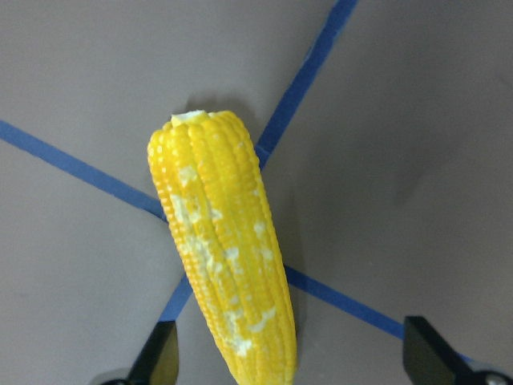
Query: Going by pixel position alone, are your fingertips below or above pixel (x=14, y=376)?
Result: In the camera image, the fingertips are above pixel (x=14, y=376).
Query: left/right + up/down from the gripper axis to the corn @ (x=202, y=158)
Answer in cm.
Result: Move the gripper 3.7 cm left and 7.2 cm up.
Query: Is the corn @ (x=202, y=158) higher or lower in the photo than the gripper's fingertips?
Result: The corn @ (x=202, y=158) is higher in the photo.
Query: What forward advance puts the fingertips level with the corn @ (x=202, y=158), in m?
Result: 0.007 m forward.
